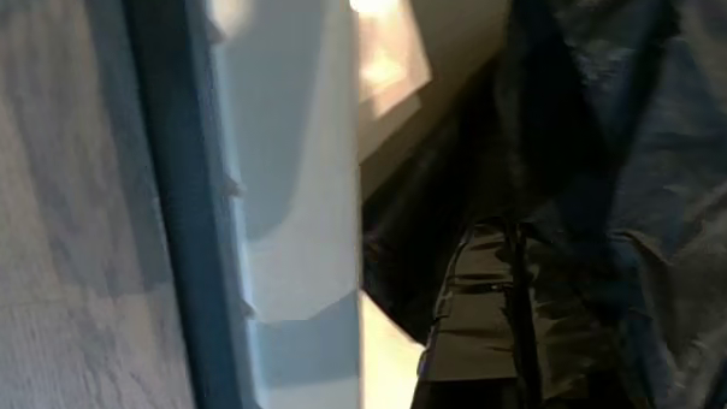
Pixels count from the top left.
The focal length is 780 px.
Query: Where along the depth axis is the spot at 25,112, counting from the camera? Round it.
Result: 51 centimeters, roughly.
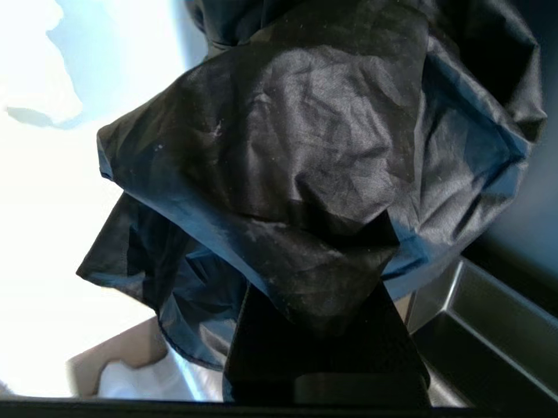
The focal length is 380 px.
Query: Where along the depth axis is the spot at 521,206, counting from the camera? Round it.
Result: 50 centimeters, roughly.
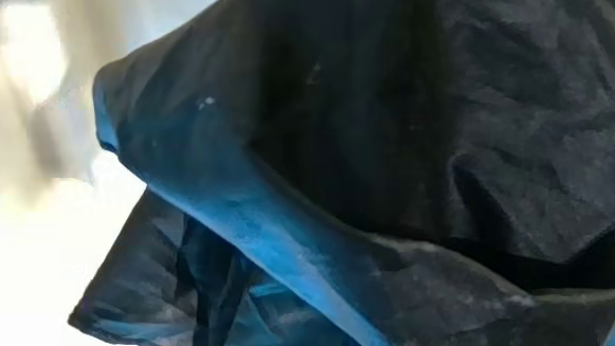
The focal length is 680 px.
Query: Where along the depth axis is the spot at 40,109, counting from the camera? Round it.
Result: 58 centimeters, roughly.
